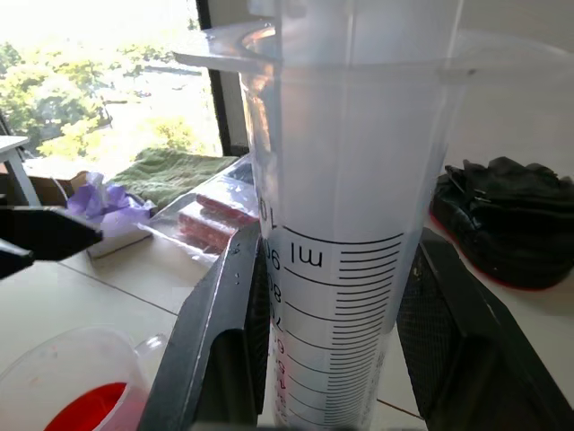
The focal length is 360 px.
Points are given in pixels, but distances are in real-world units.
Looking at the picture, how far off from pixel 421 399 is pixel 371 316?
18mm

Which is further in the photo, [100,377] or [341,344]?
[100,377]

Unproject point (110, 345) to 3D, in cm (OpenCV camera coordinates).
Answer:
(-12.5, 9.3, 25.5)

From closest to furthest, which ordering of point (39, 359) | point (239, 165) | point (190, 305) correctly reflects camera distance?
point (190, 305), point (39, 359), point (239, 165)

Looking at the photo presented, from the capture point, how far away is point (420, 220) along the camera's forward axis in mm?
65

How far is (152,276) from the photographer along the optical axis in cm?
46.3

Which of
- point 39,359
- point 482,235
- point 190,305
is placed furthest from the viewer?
point 482,235

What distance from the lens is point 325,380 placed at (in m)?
0.08

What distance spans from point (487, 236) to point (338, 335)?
0.37 metres

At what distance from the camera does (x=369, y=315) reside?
71mm

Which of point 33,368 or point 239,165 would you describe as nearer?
point 33,368

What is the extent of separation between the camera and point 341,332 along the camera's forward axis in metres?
0.07

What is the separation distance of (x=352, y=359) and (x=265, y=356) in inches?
0.80

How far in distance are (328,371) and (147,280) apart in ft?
1.38

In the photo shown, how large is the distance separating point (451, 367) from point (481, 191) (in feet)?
1.25

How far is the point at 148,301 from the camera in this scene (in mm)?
427

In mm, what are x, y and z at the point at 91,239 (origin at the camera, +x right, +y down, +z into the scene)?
(-108, 13, 199)

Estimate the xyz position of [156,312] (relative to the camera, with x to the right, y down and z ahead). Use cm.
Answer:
(-14.7, 11.1, 41.0)

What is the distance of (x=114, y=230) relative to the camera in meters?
0.43

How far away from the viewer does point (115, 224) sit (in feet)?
1.41

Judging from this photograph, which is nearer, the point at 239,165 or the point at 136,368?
the point at 136,368

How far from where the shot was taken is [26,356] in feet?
0.79
